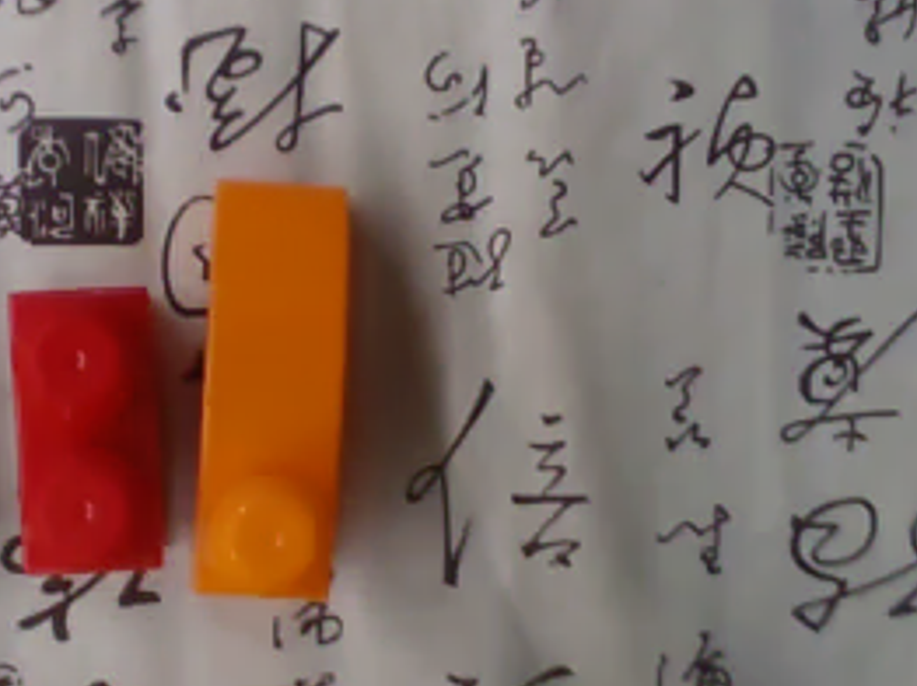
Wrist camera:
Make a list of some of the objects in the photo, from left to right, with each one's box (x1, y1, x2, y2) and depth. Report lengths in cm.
1. red toy block: [7, 287, 164, 574], 32.3 cm
2. orange toy block: [192, 182, 350, 602], 34.2 cm

